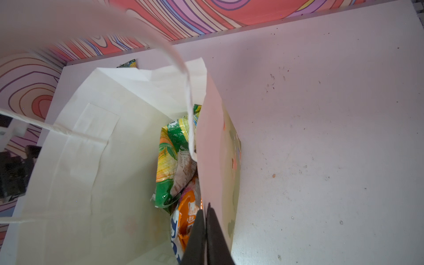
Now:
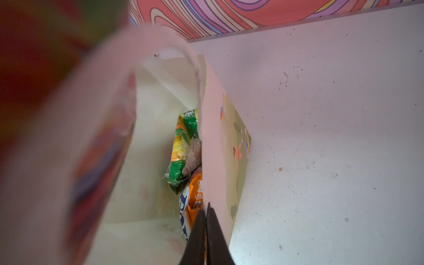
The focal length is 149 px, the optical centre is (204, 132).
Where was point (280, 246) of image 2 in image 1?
[279, 256]
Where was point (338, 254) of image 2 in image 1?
[336, 258]
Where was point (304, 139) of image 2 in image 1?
[295, 143]
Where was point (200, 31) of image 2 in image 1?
[181, 32]
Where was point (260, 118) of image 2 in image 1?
[250, 123]
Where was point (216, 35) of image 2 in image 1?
[199, 36]
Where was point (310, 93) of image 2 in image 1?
[298, 95]
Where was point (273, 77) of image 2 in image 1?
[260, 79]
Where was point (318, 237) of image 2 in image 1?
[315, 243]
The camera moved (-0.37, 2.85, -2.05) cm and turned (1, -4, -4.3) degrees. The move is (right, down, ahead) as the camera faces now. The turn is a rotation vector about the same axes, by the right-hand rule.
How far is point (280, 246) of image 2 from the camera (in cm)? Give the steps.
In image 1: (279, 256)
Lens distortion: small, but non-square pixels can throw off triangulation
Estimated depth ≈ 28.6 cm
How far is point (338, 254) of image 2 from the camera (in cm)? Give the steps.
In image 1: (336, 258)
Lens distortion: small, but non-square pixels can throw off triangulation
Estimated depth ≈ 25.9 cm
